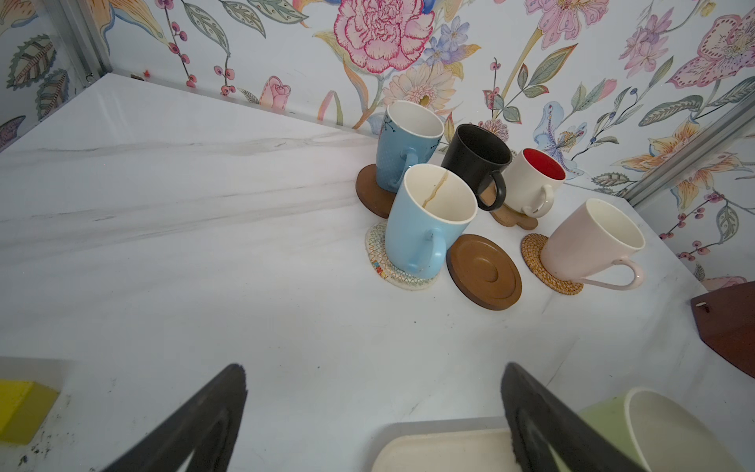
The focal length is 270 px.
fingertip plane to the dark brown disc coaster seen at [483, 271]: 24.2 cm
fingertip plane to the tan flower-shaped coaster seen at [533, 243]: 32.3 cm
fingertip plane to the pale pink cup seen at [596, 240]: 23.1 cm
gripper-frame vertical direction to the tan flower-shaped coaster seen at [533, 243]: Down
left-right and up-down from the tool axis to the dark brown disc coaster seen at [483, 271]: Right 15.3 cm; down 12.6 cm
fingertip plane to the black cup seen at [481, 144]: 36.1 cm
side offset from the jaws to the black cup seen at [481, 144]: Right 16.7 cm
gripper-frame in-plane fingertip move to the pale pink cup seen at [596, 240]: Right 28.2 cm; down 7.4 cm
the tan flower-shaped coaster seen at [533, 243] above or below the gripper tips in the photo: Above
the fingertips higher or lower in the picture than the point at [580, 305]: Lower
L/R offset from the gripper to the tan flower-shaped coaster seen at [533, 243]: Right 26.7 cm
